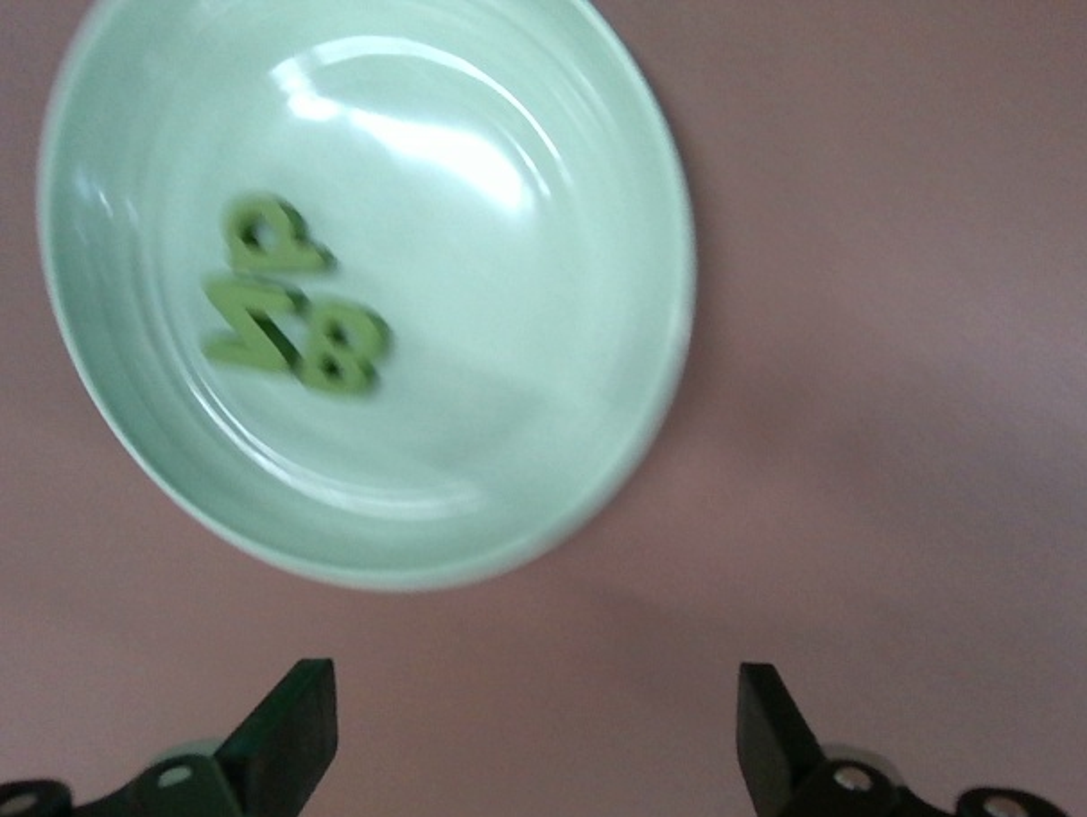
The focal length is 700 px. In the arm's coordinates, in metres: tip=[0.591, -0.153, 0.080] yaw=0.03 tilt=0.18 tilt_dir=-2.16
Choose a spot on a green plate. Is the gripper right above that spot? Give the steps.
Green plate: pixel (610, 162)
Going straight down, the gripper lands at: (575, 556)
Error right in the picture ≈ 0.014 m
Error up in the picture ≈ 0.130 m
Picture right, in the arm's axes = (cos(yaw), sin(yaw)) = (cos(0.03), sin(0.03)) = (1.000, 0.030)
Picture up, in the arm's axes = (-sin(yaw), cos(yaw)) = (-0.030, 1.000)
Move = error right × picture right + error up × picture up = 0.014 × (1.000, 0.030) + 0.130 × (-0.030, 1.000) = (0.010, 0.130) m
New position = tip + move = (0.591, -0.153) + (0.010, 0.130) = (0.601, -0.023) m
Length of the move = √(0.010² + 0.130²) = 0.130 m
Lined up (within 0.02 m)? 0.130 ≥ 0.02, so no
